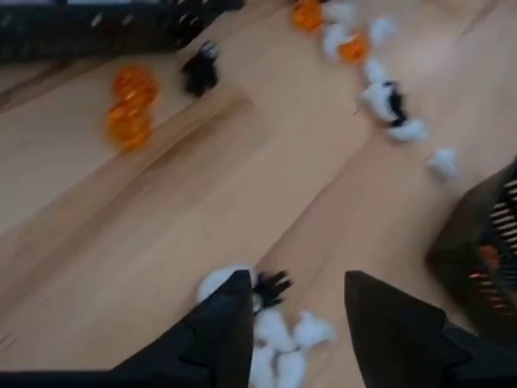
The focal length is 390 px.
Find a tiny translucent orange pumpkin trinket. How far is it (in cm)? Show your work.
Position in the image: (354, 49)
Opposite edges: (342, 60), (366, 40)
Span in pixels = √((366 − 342)² + (60 − 40)²) = 31 px
Physical span ≈ 2.5 cm
Distance from the camera = focal length × physical span ÷ span in pixels = 390 × 2.5 ÷ 31 = 31.5 cm
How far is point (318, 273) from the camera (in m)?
0.240
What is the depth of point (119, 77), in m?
0.202
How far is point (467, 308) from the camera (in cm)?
28.4
